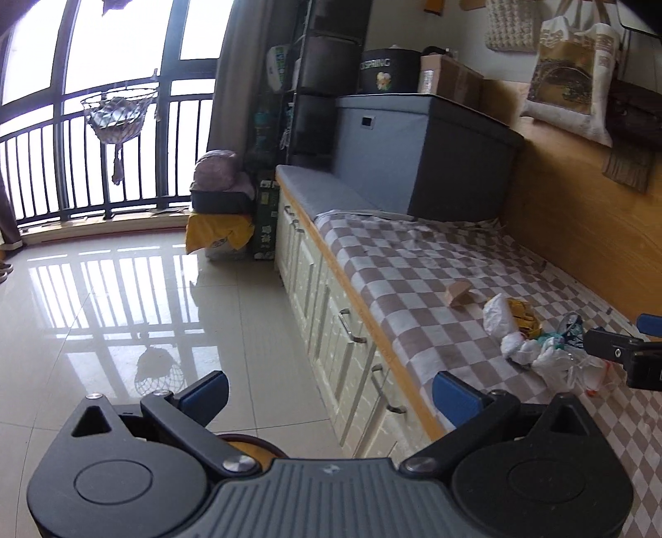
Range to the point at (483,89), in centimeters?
82.4cm.
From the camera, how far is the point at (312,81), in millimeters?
1123mm.
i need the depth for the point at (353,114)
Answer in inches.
40.5in.
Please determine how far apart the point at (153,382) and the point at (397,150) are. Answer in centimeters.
106.0cm.
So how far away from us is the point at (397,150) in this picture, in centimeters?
78.7cm.
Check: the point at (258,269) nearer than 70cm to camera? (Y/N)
N.
